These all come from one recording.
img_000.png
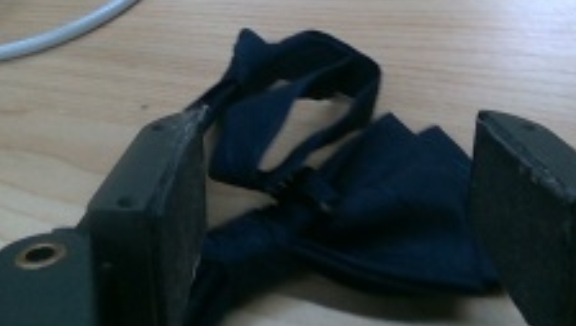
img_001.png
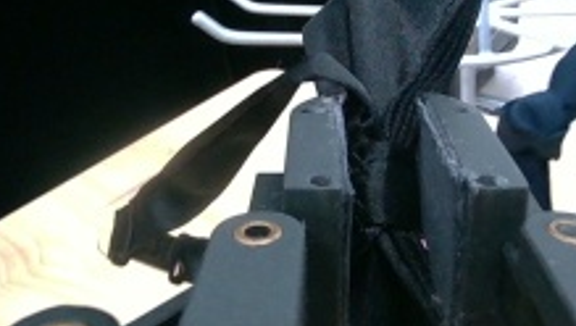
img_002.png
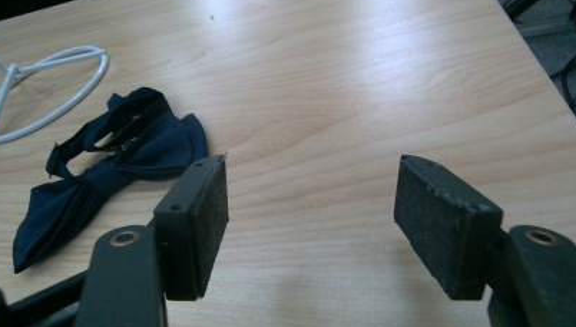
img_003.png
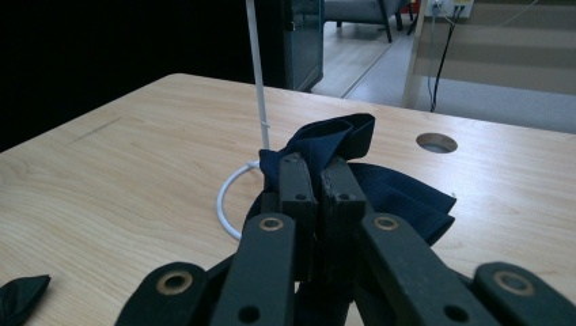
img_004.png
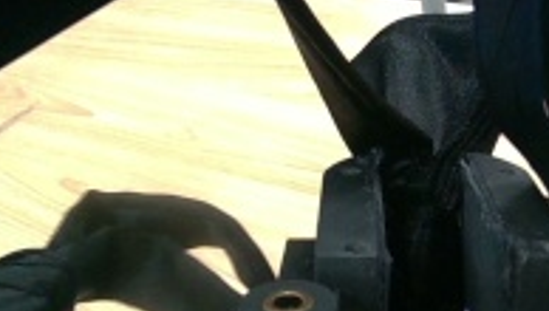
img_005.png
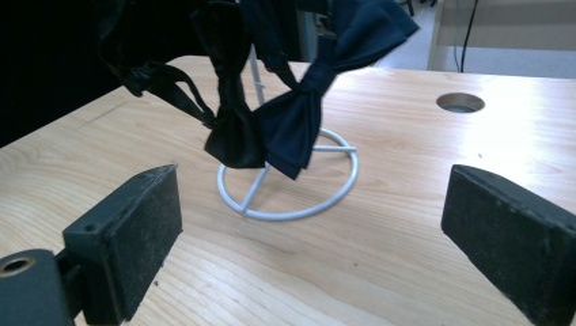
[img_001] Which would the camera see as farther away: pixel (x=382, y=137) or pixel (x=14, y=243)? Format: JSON {"estimate": "pixel (x=14, y=243)"}
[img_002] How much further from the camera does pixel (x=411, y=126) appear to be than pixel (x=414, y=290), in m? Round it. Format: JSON {"estimate_m": 0.05}
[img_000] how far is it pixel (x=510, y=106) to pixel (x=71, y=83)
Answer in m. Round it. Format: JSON {"estimate_m": 0.15}
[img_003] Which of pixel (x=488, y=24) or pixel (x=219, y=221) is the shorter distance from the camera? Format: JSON {"estimate": "pixel (x=219, y=221)"}
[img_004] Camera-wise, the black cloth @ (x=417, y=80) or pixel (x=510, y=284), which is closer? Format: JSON {"estimate": "pixel (x=510, y=284)"}
